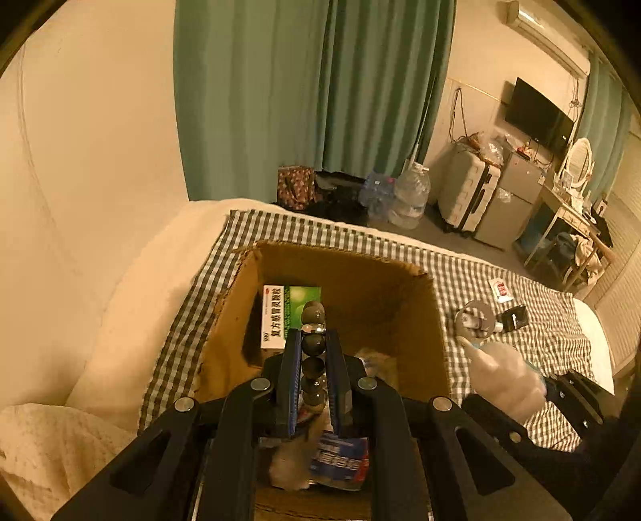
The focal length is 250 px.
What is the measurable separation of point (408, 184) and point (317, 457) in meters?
1.543

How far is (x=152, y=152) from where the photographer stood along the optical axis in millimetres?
357

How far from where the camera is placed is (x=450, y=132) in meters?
1.439

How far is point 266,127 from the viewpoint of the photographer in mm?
911

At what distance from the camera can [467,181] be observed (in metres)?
1.325

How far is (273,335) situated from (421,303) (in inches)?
7.08

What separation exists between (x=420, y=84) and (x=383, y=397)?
2.046m

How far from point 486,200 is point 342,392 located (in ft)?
6.119

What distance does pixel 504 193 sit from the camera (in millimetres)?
1261

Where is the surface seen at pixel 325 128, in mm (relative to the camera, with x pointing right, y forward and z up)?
(119, 1703, 1153)

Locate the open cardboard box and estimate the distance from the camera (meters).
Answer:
[339,255], 0.282 meters

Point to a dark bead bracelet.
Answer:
(313, 316)

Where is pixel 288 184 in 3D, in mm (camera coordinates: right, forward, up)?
(-143, 1487, 563)

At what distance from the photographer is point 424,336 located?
255 mm

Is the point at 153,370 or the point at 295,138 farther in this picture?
the point at 295,138

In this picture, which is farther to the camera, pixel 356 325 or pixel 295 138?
pixel 295 138

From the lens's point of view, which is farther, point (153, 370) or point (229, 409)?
point (153, 370)

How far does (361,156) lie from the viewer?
1.851 metres

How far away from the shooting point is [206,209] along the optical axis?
0.514 m
